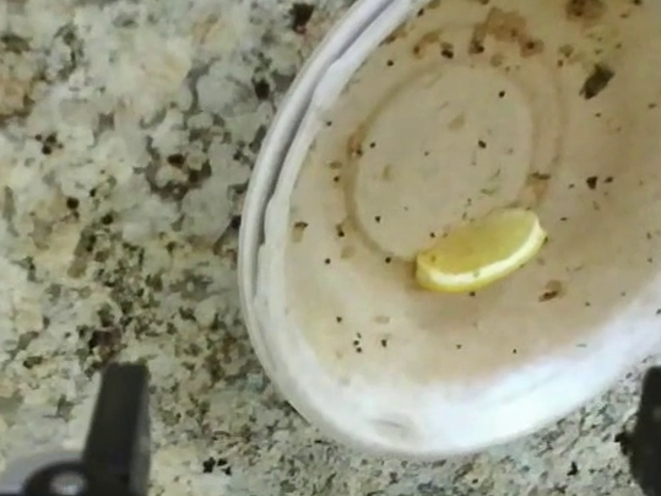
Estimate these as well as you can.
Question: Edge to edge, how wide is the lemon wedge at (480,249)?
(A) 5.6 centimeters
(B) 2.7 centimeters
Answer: (B)

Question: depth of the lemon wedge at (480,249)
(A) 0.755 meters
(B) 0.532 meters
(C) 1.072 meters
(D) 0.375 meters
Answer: (D)

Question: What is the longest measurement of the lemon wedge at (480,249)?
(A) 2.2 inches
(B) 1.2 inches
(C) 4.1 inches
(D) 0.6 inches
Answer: (A)

